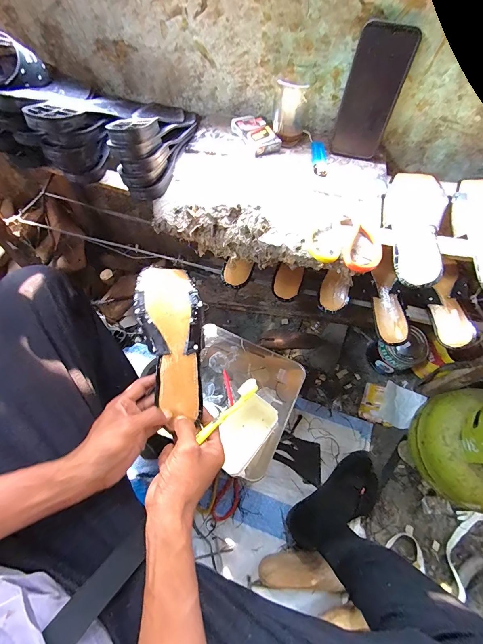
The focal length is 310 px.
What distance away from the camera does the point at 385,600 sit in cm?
42.2

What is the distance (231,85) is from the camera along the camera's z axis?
0.53m

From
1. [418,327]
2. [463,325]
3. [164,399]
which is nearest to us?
[164,399]

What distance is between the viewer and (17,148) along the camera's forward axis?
44.9cm

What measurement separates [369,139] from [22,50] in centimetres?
56.4

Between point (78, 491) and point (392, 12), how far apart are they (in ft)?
2.30

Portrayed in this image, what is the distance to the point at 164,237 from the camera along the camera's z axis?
0.95 meters

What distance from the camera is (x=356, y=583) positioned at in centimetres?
47.7

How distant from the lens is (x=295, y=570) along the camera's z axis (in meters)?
0.63

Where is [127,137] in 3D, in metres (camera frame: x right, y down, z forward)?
(-0.152, -0.246, 0.408)

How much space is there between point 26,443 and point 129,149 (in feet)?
1.34

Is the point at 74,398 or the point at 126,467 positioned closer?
the point at 126,467

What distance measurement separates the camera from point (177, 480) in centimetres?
32.5

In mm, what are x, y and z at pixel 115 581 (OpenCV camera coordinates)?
(-135, 276, 326)

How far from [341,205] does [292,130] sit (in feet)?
0.55

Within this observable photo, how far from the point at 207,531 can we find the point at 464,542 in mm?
599

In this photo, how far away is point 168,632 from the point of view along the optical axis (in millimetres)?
275

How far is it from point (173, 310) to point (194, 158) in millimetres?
270

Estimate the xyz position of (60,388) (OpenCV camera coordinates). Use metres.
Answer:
(-0.246, 0.090, 0.414)

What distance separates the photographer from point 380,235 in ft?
1.50

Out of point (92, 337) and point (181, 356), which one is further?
point (92, 337)

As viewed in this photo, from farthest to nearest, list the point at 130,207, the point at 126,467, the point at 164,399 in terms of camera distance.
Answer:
the point at 130,207, the point at 164,399, the point at 126,467

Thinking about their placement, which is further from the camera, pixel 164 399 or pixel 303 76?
pixel 303 76
